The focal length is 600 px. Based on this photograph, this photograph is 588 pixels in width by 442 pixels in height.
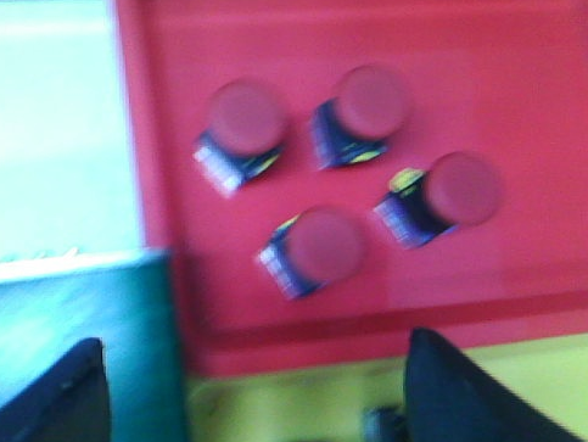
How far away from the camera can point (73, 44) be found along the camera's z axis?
35.3 centimetres

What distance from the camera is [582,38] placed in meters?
0.43

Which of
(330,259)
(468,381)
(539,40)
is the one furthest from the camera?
(539,40)

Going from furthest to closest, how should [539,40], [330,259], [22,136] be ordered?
1. [539,40]
2. [22,136]
3. [330,259]

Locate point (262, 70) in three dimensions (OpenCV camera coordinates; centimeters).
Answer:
(-2.0, -9.4, 37.4)

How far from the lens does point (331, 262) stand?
11.13 inches

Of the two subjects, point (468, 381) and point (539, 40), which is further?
point (539, 40)

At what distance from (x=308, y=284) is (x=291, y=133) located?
10.2cm

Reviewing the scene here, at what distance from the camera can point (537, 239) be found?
39.6 centimetres

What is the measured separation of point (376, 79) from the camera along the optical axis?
303mm

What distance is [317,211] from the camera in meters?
0.28

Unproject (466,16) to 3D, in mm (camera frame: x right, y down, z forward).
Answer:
(116, -138, 414)

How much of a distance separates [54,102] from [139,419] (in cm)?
19.1

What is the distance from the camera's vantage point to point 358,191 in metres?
0.37

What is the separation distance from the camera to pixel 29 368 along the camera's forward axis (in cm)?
25.3

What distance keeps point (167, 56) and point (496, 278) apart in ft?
0.81

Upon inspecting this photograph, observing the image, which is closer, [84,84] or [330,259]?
[330,259]

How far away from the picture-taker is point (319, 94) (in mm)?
379

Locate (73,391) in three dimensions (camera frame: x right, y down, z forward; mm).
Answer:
(-34, 26, 90)

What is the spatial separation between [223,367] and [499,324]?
15.7cm

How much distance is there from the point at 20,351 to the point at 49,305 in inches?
0.89

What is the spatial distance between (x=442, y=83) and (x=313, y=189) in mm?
115

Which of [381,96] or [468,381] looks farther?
[381,96]
